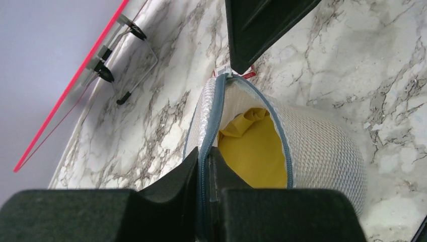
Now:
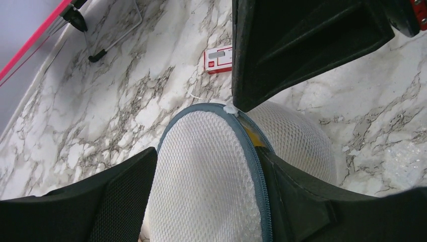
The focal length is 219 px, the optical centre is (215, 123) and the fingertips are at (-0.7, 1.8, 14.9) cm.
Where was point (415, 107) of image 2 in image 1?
[426, 69]
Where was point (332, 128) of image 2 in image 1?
[347, 109]
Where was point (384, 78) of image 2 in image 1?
[386, 51]
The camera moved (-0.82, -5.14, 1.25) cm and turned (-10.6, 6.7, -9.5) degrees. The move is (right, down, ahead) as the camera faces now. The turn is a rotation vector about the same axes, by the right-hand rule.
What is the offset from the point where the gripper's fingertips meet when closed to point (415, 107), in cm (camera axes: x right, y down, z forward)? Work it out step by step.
In image 1: (426, 69)
Lens distortion: small
With the camera's turn undone = (426, 69) rotated by (10.6, -6.7, 9.5) degrees = (398, 64)
Shift in y = 64 - 107 = -43 px
Pixels from centre = 64 - 123 = -59 px
Depth = (focal length * move down - pixels from centre * move ahead) / shift = (219 * (-5.14) - (-59) * 1.25) / (-43) = (-1125.66 - (-73.75)) / (-43) = -1051.91 / (-43) = 24.5 cm
Right of the camera: about 22.7 cm
Down from the camera: about -1.8 cm
From the fingertips = (right, down, depth) - fingertips = (22.7, -1.8, 24.5) - (-0.7, 1.8, 14.9) = (23.4, -3.6, 9.6) cm
Would closing now pinch that exact spot? no
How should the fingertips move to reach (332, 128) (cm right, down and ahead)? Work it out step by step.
In image 1: (347, 109)
Lens distortion: small
With the camera's turn undone = (347, 109) rotated by (10.6, -6.7, 9.5) degrees = (320, 89)
Shift in y = 89 - 128 = -39 px
Pixels from centre = 89 - 123 = -34 px
Depth = (focal length * move down - pixels from centre * move ahead) / shift = (219 * (-5.14) - (-34) * 1.25) / (-39) = (-1125.66 - (-42.5)) / (-39) = -1083.16 / (-39) = 27.8 cm
Right of the camera = (x - centre x) * depth / focal length = (332 - 215) * 27.8 / 219 = 14.9 cm
Down from the camera = (y - centre y) * depth / focal length = (128 - 123) * 27.8 / 219 = 0.6 cm
From the fingertips = (right, down, depth) - fingertips = (14.9, 0.6, 27.8) - (-0.7, 1.8, 14.9) = (15.6, -1.2, 12.9) cm
Would closing now pinch that exact spot? no
